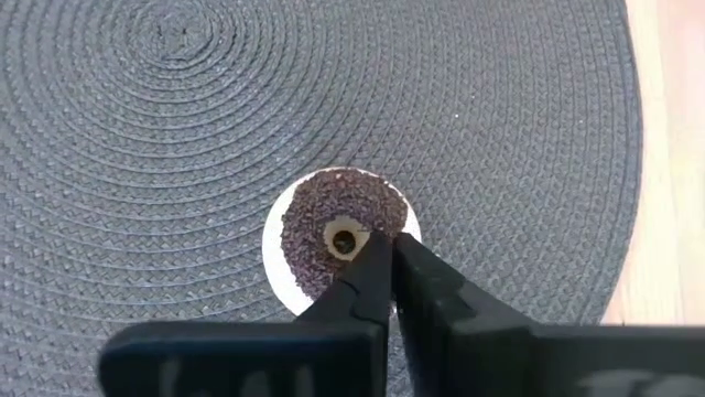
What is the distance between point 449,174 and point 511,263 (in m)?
0.04

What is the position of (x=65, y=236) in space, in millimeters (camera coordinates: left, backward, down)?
(95, -117, 13)

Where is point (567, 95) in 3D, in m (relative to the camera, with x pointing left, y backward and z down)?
(-0.086, -0.142, -0.041)

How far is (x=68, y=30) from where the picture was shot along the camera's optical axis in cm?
13.8

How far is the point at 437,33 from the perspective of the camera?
0.15 meters

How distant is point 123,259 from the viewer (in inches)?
4.58

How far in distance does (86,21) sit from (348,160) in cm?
11.7

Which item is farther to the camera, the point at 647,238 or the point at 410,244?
the point at 647,238

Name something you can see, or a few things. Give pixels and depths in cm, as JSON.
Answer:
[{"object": "chocolate-sprinkled donut", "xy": [328, 234], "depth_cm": 11.6}, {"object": "dark mat", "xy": [165, 132], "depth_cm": 12.9}]

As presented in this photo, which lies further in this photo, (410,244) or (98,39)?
(98,39)

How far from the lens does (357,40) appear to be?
14.3cm

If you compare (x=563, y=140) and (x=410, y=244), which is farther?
(x=563, y=140)

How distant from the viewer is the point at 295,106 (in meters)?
0.13

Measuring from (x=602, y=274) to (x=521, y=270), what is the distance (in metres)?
0.03

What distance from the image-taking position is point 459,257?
12.2 cm

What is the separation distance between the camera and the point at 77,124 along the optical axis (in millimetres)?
128

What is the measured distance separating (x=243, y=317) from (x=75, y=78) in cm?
10.9

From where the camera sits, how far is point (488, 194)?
12.9cm
